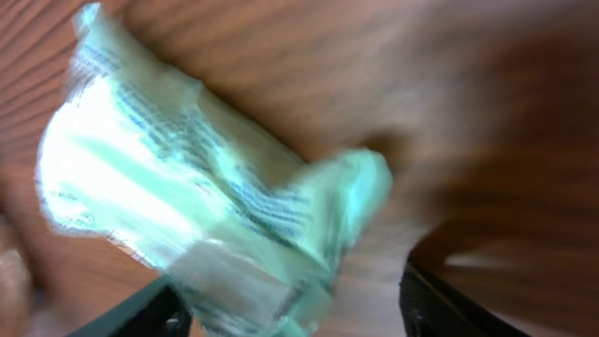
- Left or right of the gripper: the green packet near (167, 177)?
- Left.
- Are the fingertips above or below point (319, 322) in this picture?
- Above.
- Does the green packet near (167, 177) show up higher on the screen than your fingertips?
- Yes.
